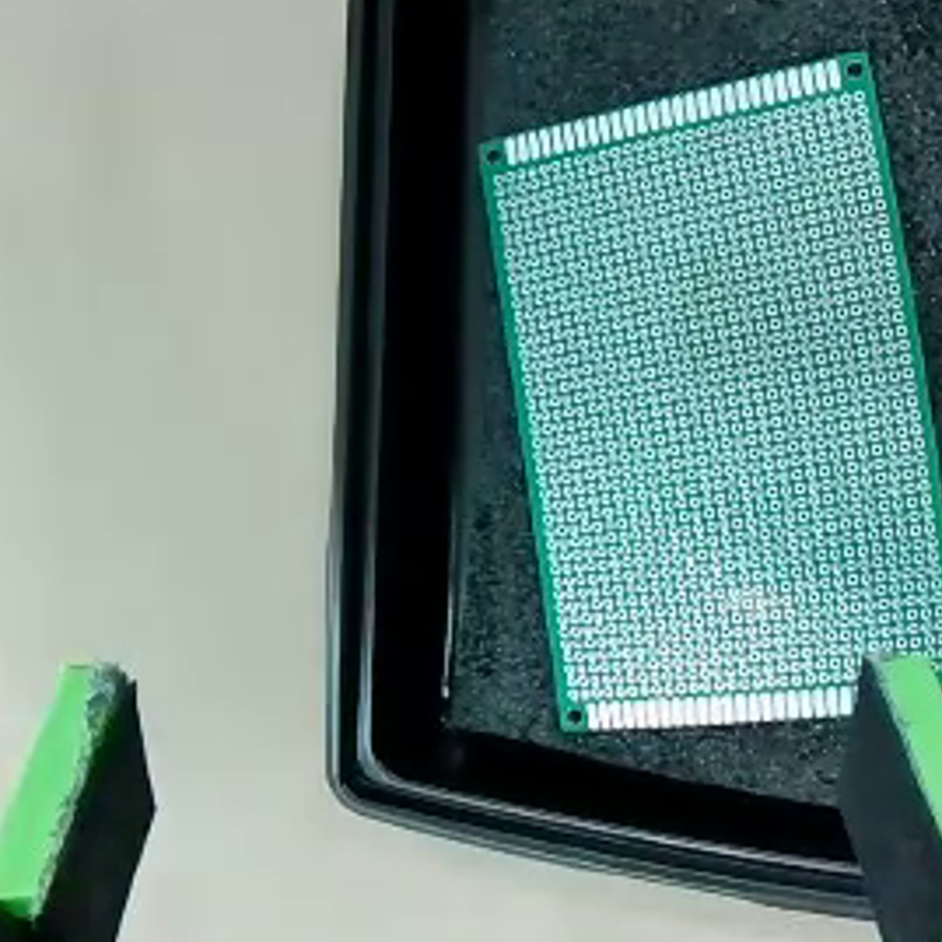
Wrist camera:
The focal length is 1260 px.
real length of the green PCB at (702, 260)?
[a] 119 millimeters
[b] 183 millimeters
[a] 119 millimeters
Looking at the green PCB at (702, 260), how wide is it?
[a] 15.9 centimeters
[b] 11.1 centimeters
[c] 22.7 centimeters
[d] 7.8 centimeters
[d] 7.8 centimeters
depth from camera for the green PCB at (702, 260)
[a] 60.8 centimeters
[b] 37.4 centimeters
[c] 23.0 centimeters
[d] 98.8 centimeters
[c] 23.0 centimeters
